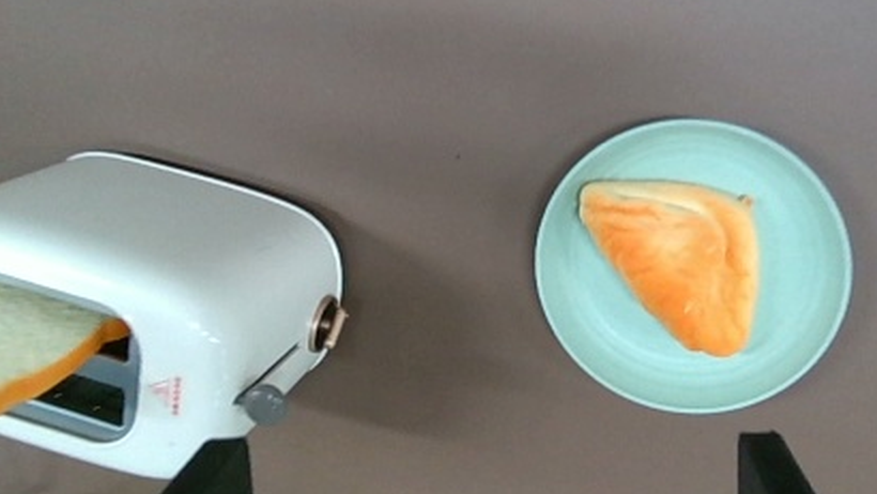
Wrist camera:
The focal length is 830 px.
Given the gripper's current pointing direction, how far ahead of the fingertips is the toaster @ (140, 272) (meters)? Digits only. 0.286
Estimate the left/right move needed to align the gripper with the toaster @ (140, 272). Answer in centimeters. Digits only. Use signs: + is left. 21.7
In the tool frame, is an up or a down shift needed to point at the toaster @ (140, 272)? down
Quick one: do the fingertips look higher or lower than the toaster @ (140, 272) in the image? lower
